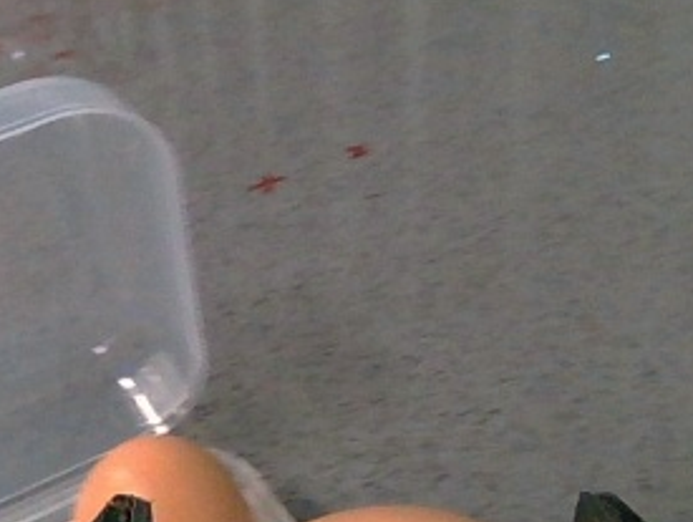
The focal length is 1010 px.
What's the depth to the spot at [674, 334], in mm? 335 mm
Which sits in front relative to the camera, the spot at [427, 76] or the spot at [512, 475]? The spot at [512, 475]
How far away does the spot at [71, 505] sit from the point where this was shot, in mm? 239 mm
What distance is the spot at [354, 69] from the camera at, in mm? 533 mm
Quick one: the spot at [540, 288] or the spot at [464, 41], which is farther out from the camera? The spot at [464, 41]
